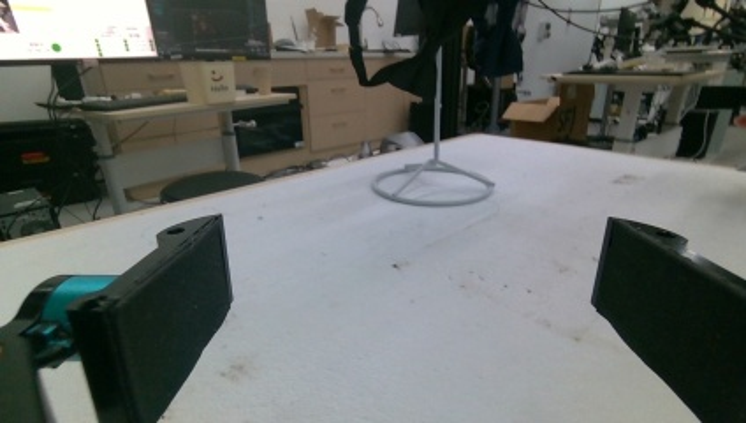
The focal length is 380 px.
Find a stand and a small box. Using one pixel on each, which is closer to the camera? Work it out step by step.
Stand: pixel (433, 164), depth ≈ 50.2 cm
Small box: pixel (208, 76), depth ≈ 136.2 cm
Comparison: 50.2 < 136.2
Closer to the camera: stand
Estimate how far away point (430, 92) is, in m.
0.399
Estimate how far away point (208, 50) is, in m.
1.738
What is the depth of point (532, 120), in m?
2.142
